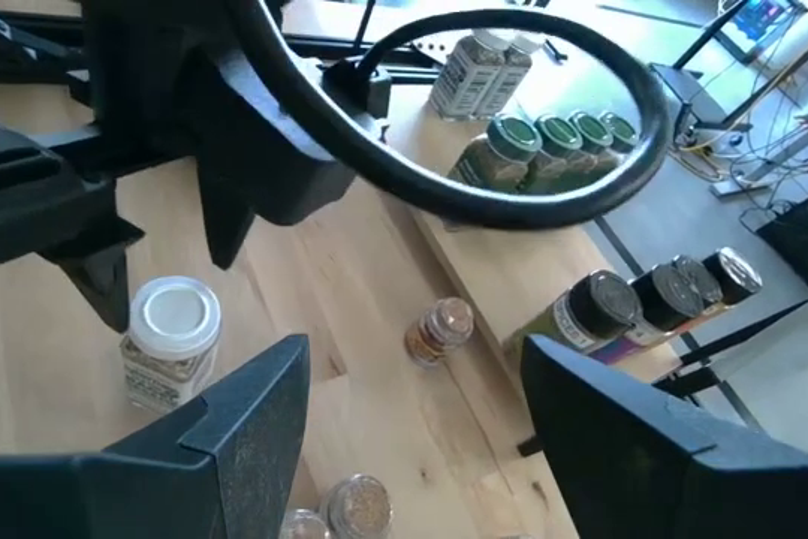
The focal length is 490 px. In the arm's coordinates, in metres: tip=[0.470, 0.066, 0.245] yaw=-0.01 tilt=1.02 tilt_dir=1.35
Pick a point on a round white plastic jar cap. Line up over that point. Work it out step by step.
Round white plastic jar cap: at (175, 307)
Where the gripper would land: (253, 524)
Gap right in the image ≈ -0.068 m
Gap up in the image ≈ 0.081 m
Image right, in the arm's axes = (cos(yaw), sin(yaw)) = (cos(-0.01), sin(-0.01)) = (1.000, -0.010)
Image up, in the arm's axes = (-sin(yaw), cos(yaw)) = (0.010, 1.000)
Move = gap right × image right + gap up × image up = -0.068 × (1.000, -0.010) + 0.081 × (0.010, 1.000) = (-0.067, 0.082) m
Target = tip + move = (0.470, 0.066) + (-0.067, 0.082) = (0.403, 0.148) m
Length of the move = √((-0.067)² + 0.082²) = 0.106 m
Lined up to begin with (within 0.02 m)? 0.106 ≥ 0.02, so no
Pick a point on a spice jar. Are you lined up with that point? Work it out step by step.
Spice jar: at (442, 330)
Where the gripper would land: (253, 524)
Gap right in the image ≈ 0.118 m
Gap up in the image ≈ 0.135 m
Image right, in the arm's axes = (cos(yaw), sin(yaw)) = (cos(-0.01), sin(-0.01)) = (1.000, -0.010)
Image up, in the arm's axes = (-sin(yaw), cos(yaw)) = (0.010, 1.000)
Move = gap right × image right + gap up × image up = 0.118 × (1.000, -0.010) + 0.135 × (0.010, 1.000) = (0.119, 0.134) m
Target = tip + move = (0.470, 0.066) + (0.119, 0.134) = (0.589, 0.200) m
Length of the move = √(0.119² + 0.134²) = 0.179 m
Lined up (within 0.02 m)? 0.179 ≥ 0.02, so no
